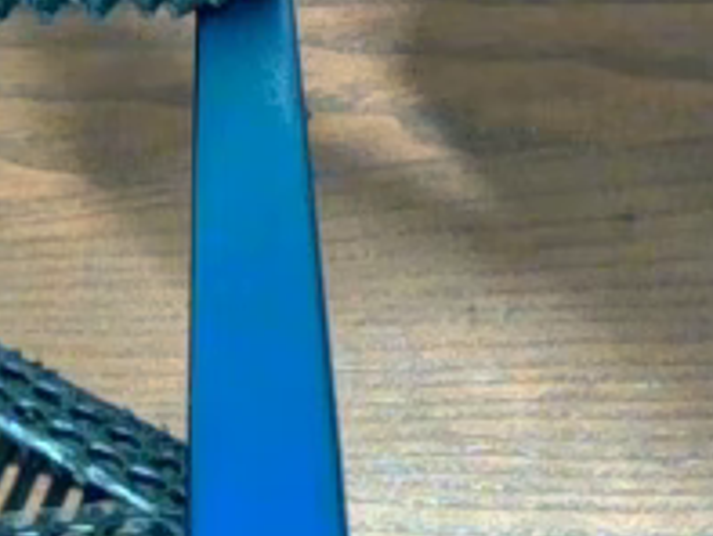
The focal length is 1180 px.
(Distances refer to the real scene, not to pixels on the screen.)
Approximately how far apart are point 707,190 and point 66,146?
153 millimetres

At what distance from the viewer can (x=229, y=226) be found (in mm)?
82

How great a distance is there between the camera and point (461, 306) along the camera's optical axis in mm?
260

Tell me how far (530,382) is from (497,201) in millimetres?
41

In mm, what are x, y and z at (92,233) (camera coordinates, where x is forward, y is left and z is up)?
(288, 66, 9)

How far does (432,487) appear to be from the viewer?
25.2 centimetres

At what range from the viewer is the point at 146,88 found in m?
0.292

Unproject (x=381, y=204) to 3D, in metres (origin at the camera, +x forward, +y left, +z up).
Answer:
(0.270, -0.005, 0.014)

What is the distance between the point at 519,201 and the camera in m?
0.261

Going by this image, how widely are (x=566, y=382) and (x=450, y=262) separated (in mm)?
36

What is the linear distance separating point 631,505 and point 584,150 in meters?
0.076

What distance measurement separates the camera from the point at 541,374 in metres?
0.252

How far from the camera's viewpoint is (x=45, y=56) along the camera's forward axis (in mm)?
304

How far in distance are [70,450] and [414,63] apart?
0.502 ft

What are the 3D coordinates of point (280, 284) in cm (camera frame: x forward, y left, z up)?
(7.8, 0.5, -0.1)

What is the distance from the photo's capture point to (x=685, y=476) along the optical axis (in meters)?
0.241

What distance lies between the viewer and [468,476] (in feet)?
0.824
